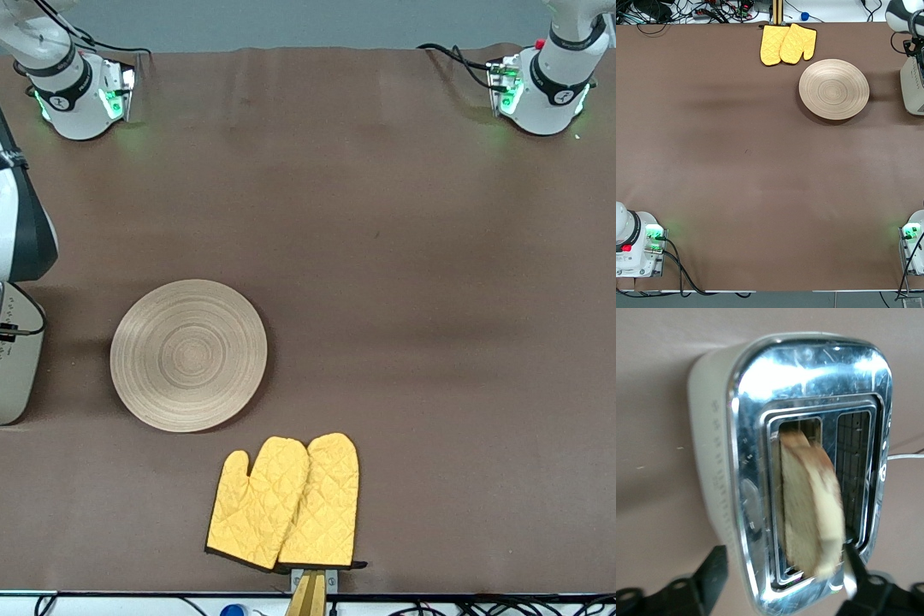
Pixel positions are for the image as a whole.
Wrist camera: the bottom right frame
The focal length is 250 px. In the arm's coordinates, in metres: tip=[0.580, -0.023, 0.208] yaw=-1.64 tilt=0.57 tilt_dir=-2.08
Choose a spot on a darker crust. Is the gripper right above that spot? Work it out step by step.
Darker crust: pixel (809, 507)
Where the gripper would land: (765, 527)
Error right in the picture ~ 0.021 m
Error up in the picture ~ 0.028 m
Picture right, in the arm's axes = (cos(yaw), sin(yaw)) = (cos(-1.64), sin(-1.64)) = (-0.069, -0.998)
Picture up, in the arm's axes = (-sin(yaw), cos(yaw)) = (0.998, -0.069)
Move = error right * picture right + error up * picture up = 0.021 * (-0.069, -0.998) + 0.028 * (0.998, -0.069) = (0.026, -0.023) m
Target = tip + move = (0.580, -0.023) + (0.026, -0.023) = (0.606, -0.046) m
Distance to move = sqrt(0.026**2 + (-0.023)**2) = 0.035 m
Lined up (within 0.02 m)? 0.035 >= 0.02, so no
